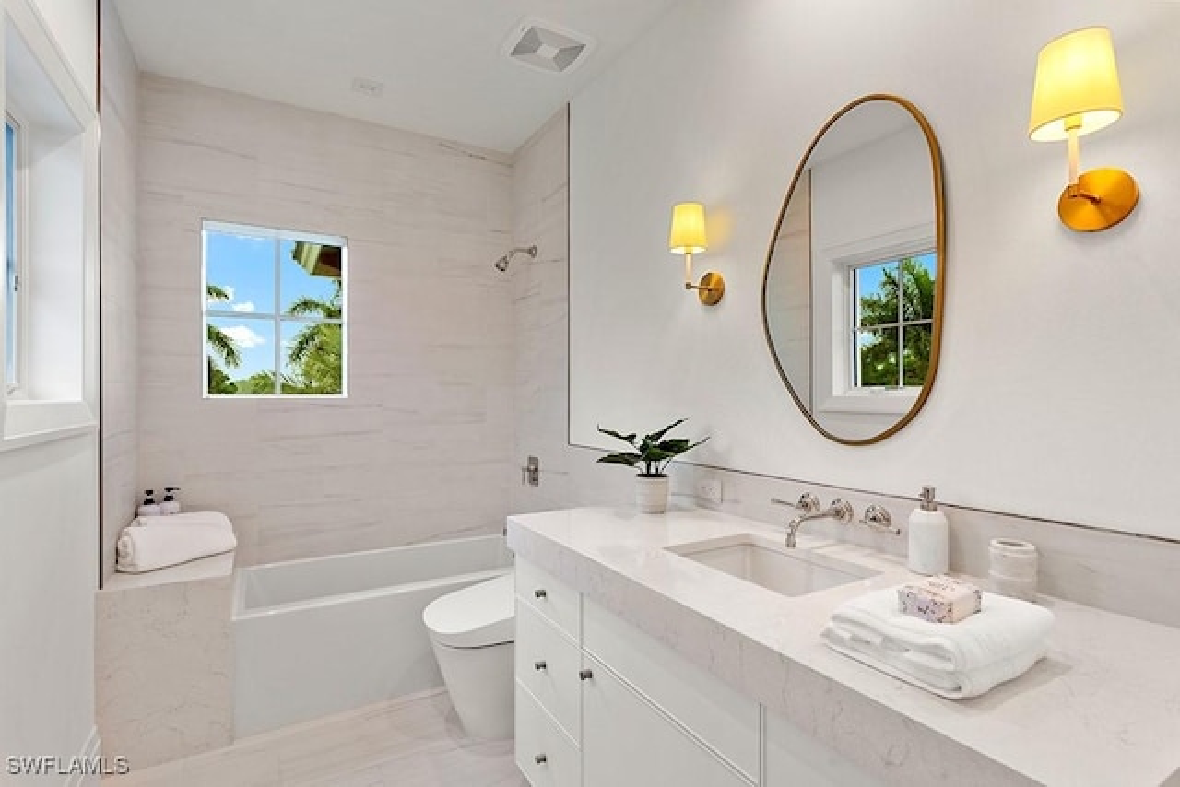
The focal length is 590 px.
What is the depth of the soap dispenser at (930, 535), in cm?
127.5
